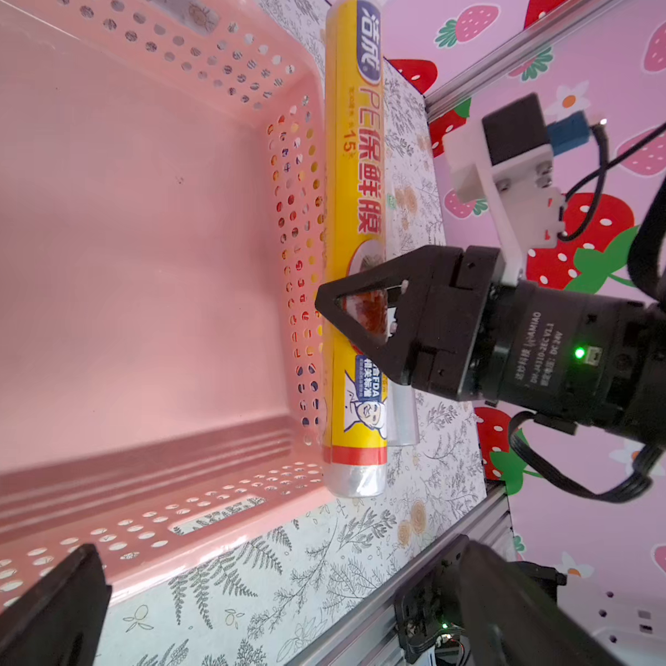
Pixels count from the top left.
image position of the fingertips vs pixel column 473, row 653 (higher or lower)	higher
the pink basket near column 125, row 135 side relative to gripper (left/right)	left
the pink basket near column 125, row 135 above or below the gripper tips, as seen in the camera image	above
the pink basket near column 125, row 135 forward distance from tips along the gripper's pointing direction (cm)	25
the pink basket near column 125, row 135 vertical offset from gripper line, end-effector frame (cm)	up: 9
